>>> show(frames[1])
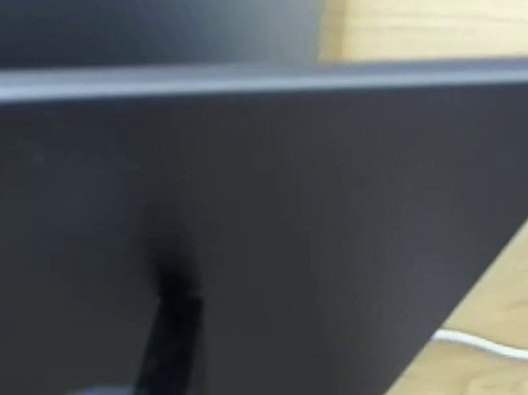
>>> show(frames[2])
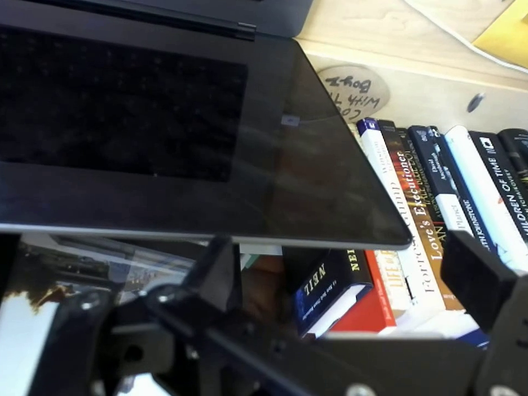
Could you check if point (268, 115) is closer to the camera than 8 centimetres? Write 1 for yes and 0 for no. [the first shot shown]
0
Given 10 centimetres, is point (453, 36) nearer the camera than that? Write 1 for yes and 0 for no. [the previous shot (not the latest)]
0
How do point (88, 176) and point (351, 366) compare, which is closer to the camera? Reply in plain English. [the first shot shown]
Point (88, 176) is nearer the lens.
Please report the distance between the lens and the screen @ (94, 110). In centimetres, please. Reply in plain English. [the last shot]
It's roughly 20.4 centimetres from the lens.
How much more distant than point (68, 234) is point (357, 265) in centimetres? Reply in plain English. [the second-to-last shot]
Point (357, 265) is farther by 2.5 centimetres.
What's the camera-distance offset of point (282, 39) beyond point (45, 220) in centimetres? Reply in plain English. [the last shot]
About 20.4 centimetres further away.
